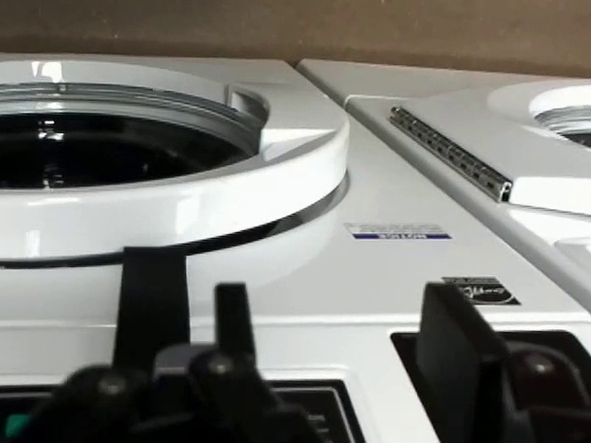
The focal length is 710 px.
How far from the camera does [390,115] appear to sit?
0.85 meters

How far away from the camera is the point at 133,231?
0.43m

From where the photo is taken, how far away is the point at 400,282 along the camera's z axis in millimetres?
447

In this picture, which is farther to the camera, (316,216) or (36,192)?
(316,216)

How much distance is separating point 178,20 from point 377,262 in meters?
0.72

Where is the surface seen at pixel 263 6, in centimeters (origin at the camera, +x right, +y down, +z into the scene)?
(-5.0, -32.3, 108.7)

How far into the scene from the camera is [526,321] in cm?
42.6

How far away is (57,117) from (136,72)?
0.319ft

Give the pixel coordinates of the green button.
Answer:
[18, 424]

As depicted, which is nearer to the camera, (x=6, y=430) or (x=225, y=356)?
(x=225, y=356)

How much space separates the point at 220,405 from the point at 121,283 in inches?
12.13

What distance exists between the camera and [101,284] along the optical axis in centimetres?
40.0

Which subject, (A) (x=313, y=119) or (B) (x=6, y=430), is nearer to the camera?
(B) (x=6, y=430)

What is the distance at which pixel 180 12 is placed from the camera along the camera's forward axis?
3.487 feet

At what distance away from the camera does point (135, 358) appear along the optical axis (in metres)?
0.33

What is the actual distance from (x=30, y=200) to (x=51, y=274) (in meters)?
0.04

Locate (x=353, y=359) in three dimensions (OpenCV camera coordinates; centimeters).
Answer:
(2.8, 7.0, 36.5)

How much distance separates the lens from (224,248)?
46.8 cm
